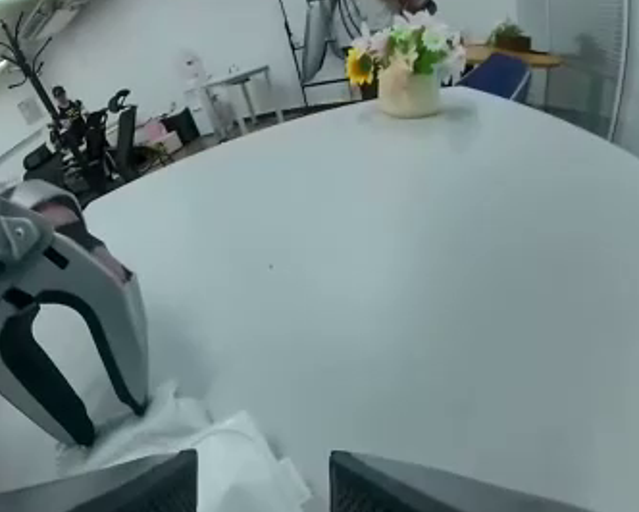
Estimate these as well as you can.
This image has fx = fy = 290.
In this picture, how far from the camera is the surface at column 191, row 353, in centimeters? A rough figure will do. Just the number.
20
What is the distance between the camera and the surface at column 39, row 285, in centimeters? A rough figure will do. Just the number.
11
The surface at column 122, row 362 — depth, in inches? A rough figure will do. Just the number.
5
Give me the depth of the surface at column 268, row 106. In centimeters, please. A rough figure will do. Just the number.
405
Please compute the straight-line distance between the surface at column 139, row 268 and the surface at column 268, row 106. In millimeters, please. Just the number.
4334
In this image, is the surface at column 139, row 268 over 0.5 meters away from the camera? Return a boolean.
False
